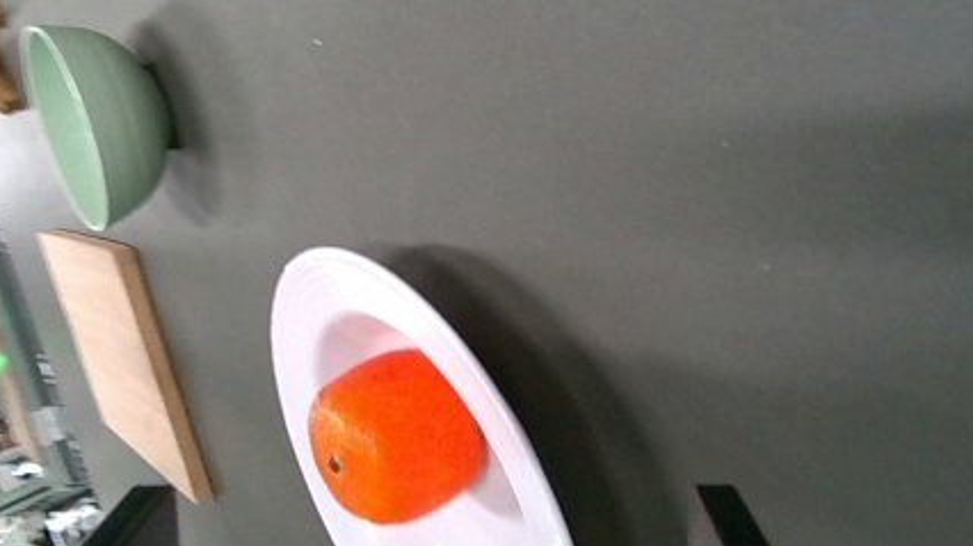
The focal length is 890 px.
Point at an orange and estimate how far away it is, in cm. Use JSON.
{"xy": [400, 446], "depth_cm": 33.1}
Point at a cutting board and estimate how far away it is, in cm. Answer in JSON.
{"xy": [94, 270], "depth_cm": 82.3}
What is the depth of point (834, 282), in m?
0.215
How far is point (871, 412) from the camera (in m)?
0.218
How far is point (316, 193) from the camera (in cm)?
42.9
